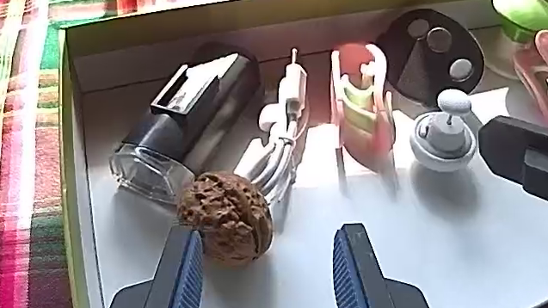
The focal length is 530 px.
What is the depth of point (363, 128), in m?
0.193
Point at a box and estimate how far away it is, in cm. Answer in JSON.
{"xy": [487, 249], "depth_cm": 17.1}
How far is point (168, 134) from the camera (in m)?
0.173
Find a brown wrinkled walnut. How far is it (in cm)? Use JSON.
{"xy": [224, 206], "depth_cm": 15.3}
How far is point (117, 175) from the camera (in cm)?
17.9
